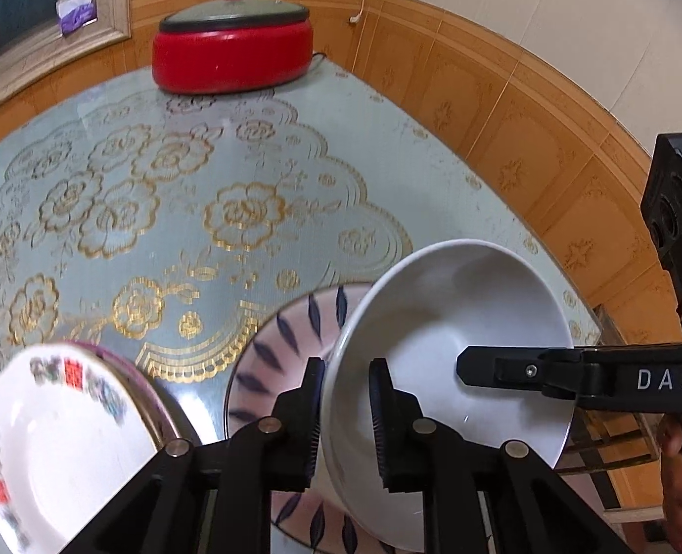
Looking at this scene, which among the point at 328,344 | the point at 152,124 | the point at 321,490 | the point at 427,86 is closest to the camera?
the point at 321,490

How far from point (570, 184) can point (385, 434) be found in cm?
108.0

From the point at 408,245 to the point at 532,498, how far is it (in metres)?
0.280

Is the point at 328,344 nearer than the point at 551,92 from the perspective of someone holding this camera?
Yes

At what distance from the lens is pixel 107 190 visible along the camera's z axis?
0.913 ft

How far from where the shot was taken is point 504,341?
13.6cm

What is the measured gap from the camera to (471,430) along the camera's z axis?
0.133 meters

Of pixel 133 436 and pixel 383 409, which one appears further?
pixel 133 436

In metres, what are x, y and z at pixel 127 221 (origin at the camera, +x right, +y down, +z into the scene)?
(-0.227, -0.060, 0.261)

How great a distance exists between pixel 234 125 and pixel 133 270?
0.252 meters

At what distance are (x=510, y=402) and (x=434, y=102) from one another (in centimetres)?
131.3

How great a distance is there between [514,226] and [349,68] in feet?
5.019

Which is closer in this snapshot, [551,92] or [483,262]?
[483,262]

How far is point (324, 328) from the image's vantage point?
209mm

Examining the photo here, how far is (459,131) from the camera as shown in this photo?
3.528ft

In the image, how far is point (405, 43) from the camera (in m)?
1.062

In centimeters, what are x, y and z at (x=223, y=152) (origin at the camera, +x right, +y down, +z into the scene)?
(-14.7, -15.7, 33.9)

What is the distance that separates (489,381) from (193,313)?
21.9cm

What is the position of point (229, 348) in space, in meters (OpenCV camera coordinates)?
(-0.087, 0.055, 0.221)

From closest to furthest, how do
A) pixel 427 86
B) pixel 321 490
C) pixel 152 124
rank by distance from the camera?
pixel 321 490 → pixel 152 124 → pixel 427 86

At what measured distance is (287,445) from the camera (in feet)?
0.230

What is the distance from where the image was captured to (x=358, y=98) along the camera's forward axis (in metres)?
0.482

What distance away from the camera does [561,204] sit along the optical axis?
825 millimetres
